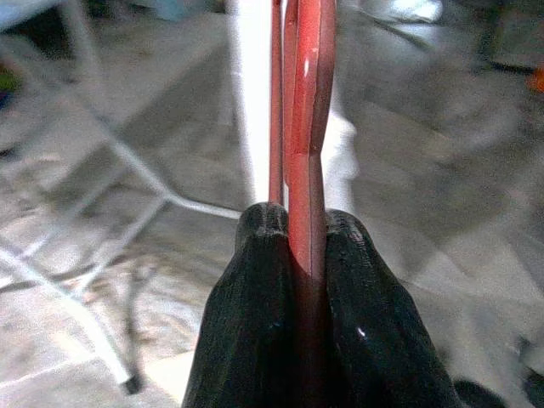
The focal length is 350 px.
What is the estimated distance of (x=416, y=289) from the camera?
838 millimetres

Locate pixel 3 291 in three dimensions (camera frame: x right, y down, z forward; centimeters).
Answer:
(-78.4, 25.2, 99.1)

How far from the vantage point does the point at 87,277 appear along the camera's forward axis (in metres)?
0.799

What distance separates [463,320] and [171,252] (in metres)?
0.775

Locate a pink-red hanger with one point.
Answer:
(308, 103)

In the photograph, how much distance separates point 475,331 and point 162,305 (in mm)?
760

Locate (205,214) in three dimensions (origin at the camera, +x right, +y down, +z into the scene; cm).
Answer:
(-20.8, 3.1, 104.7)

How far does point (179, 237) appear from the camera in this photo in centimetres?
100.9

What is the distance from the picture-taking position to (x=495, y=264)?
84.7 cm

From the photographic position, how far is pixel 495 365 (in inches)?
28.53

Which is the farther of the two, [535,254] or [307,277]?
[535,254]

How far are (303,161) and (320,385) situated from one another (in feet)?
0.146

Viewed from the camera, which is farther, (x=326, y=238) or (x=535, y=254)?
(x=535, y=254)

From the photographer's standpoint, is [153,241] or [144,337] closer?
[144,337]

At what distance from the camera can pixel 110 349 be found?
774 millimetres

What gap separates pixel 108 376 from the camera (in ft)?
2.632

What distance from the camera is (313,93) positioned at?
0.074 metres

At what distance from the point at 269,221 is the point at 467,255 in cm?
94.2
